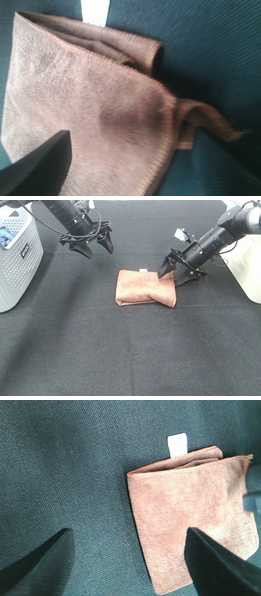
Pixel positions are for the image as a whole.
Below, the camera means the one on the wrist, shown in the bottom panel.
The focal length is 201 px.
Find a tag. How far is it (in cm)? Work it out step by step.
Pixel: (177, 444)
Endpoints: (176, 435), (180, 455)
Span in the image = sqrt((180 - 176)^2 + (455 - 435)^2) = 20 px
Actual span: about 2.7 cm
Distance from the camera = focal length * actual span / span in the image = 201 * 2.7 / 20 = 27.1 cm
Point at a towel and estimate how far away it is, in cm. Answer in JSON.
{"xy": [192, 518], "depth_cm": 25.6}
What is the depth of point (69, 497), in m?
0.21
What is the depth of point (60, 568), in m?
0.10
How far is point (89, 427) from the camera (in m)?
0.22
